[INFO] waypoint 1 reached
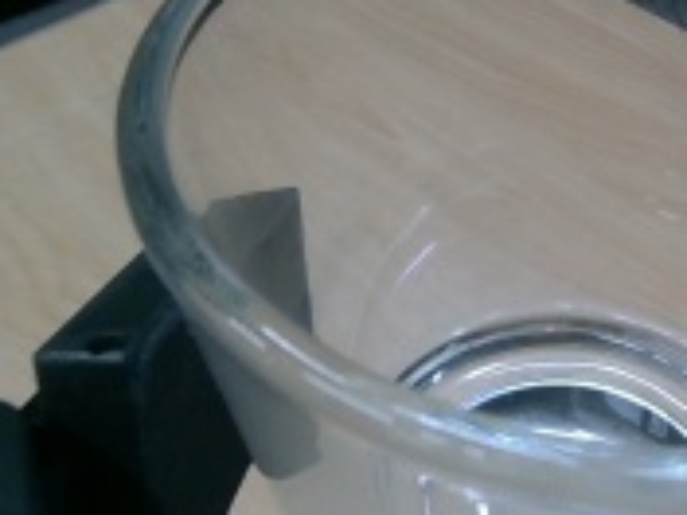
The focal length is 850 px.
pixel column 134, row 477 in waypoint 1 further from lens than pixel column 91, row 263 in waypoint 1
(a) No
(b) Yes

(a) No

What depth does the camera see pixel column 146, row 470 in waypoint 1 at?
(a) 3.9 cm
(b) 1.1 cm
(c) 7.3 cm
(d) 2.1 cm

(c) 7.3 cm

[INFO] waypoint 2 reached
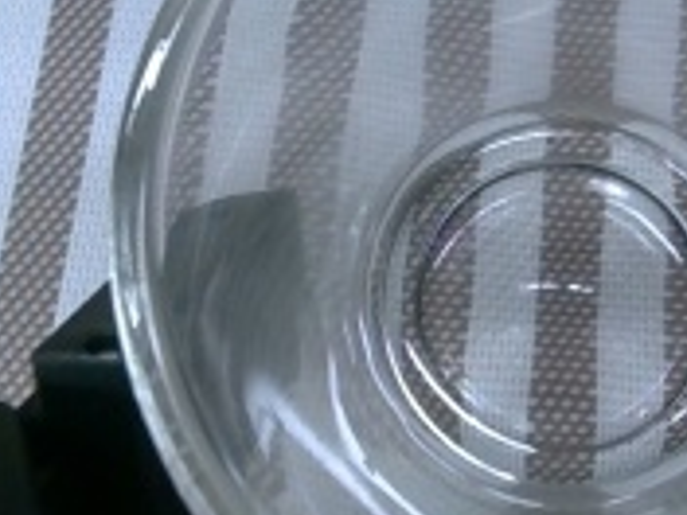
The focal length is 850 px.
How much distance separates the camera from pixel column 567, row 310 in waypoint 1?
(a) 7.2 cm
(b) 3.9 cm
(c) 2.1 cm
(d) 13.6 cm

(d) 13.6 cm

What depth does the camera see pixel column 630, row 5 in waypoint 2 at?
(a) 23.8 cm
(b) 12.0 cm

(b) 12.0 cm

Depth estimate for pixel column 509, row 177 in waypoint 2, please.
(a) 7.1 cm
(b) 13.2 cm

(b) 13.2 cm

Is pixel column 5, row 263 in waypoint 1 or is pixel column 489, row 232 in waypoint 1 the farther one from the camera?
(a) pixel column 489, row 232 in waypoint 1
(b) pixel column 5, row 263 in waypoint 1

(b) pixel column 5, row 263 in waypoint 1

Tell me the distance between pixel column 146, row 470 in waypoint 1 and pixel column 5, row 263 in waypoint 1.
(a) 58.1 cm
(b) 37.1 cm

(b) 37.1 cm

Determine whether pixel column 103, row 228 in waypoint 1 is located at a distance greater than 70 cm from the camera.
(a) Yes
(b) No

(b) No

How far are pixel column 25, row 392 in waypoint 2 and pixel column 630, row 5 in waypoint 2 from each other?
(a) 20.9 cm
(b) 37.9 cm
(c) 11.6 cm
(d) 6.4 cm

(c) 11.6 cm

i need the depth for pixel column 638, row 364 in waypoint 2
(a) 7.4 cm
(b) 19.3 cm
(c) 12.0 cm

(c) 12.0 cm

